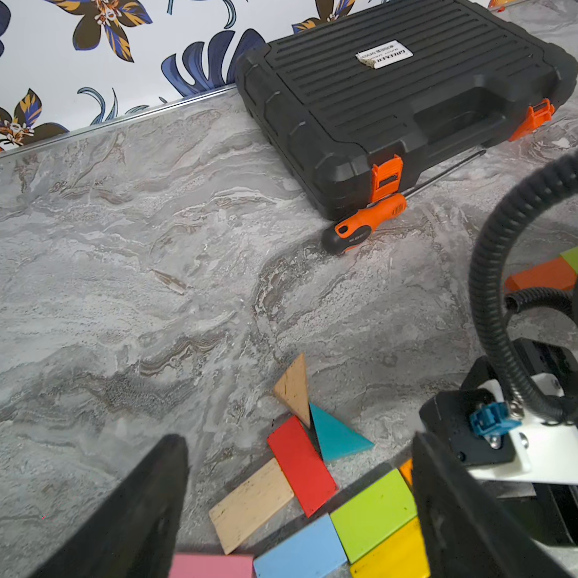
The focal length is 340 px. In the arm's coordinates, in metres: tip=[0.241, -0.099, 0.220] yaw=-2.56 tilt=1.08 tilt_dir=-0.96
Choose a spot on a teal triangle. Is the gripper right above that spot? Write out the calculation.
Teal triangle: at (339, 441)
Where the gripper would land: (314, 492)
Offset right in the image ≈ 0.022 m
Offset up in the image ≈ 0.031 m
Image right, in the arm's axes = (cos(yaw), sin(yaw)) = (cos(-2.56), sin(-2.56)) = (-0.836, -0.549)
Image up, in the arm's axes = (-sin(yaw), cos(yaw)) = (0.549, -0.836)
Move = offset right * image right + offset up * image up = 0.022 * (-0.836, -0.549) + 0.031 * (0.549, -0.836) = (-0.001, -0.038) m
Target = tip + move = (0.241, -0.099) + (-0.001, -0.038) = (0.240, -0.137) m
Distance to move = sqrt((-0.001)^2 + (-0.038)^2) = 0.038 m
Lined up (within 0.02 m)? 0.038 >= 0.02, so no
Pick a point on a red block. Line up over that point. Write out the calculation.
Red block: at (302, 464)
Where the gripper would land: (314, 492)
Offset right in the image ≈ -0.009 m
Offset up in the image ≈ 0.017 m
Image right, in the arm's axes = (cos(yaw), sin(yaw)) = (cos(-2.56), sin(-2.56)) = (-0.836, -0.549)
Image up, in the arm's axes = (-sin(yaw), cos(yaw)) = (0.549, -0.836)
Move = offset right * image right + offset up * image up = -0.009 * (-0.836, -0.549) + 0.017 * (0.549, -0.836) = (0.017, -0.009) m
Target = tip + move = (0.241, -0.099) + (0.017, -0.009) = (0.258, -0.108) m
Distance to move = sqrt(0.017^2 + (-0.009)^2) = 0.019 m
Already lined up (within 0.02 m)? 0.019 < 0.02, so yes
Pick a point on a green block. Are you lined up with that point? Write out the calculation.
Green block: at (380, 509)
Where the gripper would land: (314, 492)
Offset right in the image ≈ 0.049 m
Offset up in the image ≈ -0.011 m
Image right, in the arm's axes = (cos(yaw), sin(yaw)) = (cos(-2.56), sin(-2.56)) = (-0.836, -0.549)
Image up, in the arm's axes = (-sin(yaw), cos(yaw)) = (0.549, -0.836)
Move = offset right * image right + offset up * image up = 0.049 * (-0.836, -0.549) + (-0.011) * (0.549, -0.836) = (-0.047, -0.018) m
Target = tip + move = (0.241, -0.099) + (-0.047, -0.018) = (0.194, -0.117) m
Distance to move = sqrt((-0.047)^2 + (-0.018)^2) = 0.050 m
Lined up (within 0.02 m)? 0.050 >= 0.02, so no
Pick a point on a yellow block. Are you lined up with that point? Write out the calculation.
Yellow block: at (394, 563)
Where the gripper would land: (314, 492)
Offset right in the image ≈ 0.054 m
Offset up in the image ≈ -0.039 m
Image right, in the arm's axes = (cos(yaw), sin(yaw)) = (cos(-2.56), sin(-2.56)) = (-0.836, -0.549)
Image up, in the arm's axes = (-sin(yaw), cos(yaw)) = (0.549, -0.836)
Move = offset right * image right + offset up * image up = 0.054 * (-0.836, -0.549) + (-0.039) * (0.549, -0.836) = (-0.067, 0.003) m
Target = tip + move = (0.241, -0.099) + (-0.067, 0.003) = (0.174, -0.096) m
Distance to move = sqrt((-0.067)^2 + 0.003^2) = 0.067 m
Lined up (within 0.02 m)? 0.067 >= 0.02, so no
